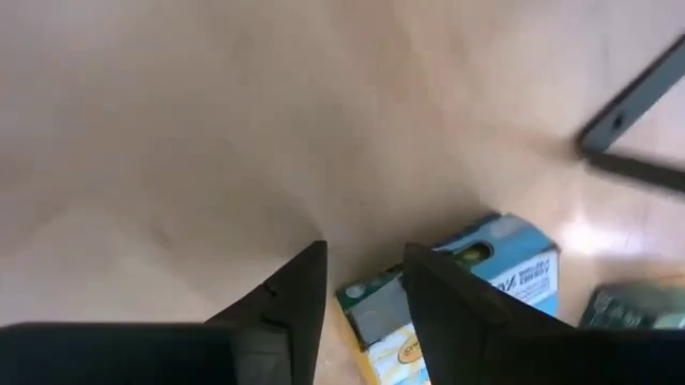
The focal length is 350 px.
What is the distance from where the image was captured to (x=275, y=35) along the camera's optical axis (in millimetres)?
84

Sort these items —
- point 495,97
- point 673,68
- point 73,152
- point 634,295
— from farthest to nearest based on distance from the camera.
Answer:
point 634,295
point 673,68
point 495,97
point 73,152

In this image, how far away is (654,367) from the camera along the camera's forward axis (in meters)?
0.036

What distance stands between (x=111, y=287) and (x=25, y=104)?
0.159ft

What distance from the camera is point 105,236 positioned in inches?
3.42

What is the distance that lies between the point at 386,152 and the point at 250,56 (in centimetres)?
4.8

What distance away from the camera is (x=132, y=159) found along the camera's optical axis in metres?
0.083

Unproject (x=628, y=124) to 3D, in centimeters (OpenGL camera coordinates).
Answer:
(12.1, 2.9, -14.4)

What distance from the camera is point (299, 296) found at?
2.76 inches

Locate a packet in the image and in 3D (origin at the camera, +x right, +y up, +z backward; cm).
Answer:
(527, 276), at (6.0, -2.6, -11.1)

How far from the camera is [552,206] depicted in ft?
0.485

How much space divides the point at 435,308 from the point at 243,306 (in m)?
0.043

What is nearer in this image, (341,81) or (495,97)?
(341,81)

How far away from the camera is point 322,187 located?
0.104 m

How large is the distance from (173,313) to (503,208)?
122 millimetres

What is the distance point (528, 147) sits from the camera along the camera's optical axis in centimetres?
13.0

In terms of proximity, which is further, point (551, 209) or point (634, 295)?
point (634, 295)

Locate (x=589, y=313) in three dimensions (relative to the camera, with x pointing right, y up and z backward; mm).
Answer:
(136, -65, -188)
